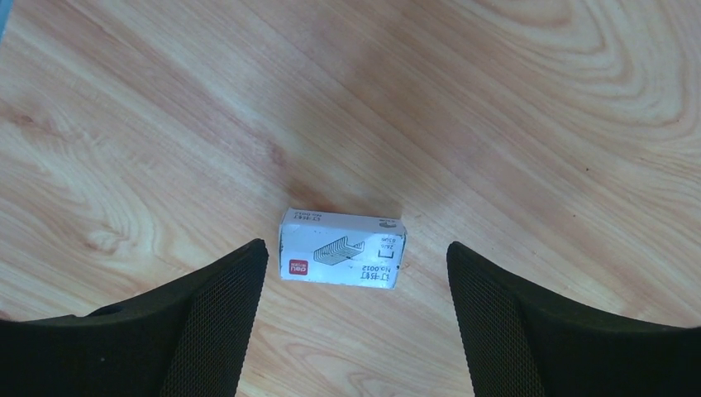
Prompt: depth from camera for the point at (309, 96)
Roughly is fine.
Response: The point at (309, 96) has a depth from the camera of 0.15 m.

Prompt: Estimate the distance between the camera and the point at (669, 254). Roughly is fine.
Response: The distance from the camera to the point at (669, 254) is 0.18 m.

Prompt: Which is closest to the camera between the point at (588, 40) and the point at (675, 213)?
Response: Comparing the point at (588, 40) with the point at (675, 213), the nearer to the camera is the point at (588, 40).

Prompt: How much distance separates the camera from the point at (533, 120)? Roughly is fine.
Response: Measured from the camera, the point at (533, 120) is 0.15 m away.

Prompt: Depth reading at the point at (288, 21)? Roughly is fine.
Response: The point at (288, 21) is at a depth of 0.14 m.

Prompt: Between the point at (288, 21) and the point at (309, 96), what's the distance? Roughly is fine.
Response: The point at (309, 96) lies at a distance from the point at (288, 21) of about 0.03 m.

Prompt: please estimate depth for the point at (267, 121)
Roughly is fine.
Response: Along the camera's viewing axis, the point at (267, 121) is 0.16 m out.

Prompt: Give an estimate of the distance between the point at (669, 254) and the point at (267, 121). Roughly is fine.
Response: The direct distance between the point at (669, 254) and the point at (267, 121) works out to 0.21 m.

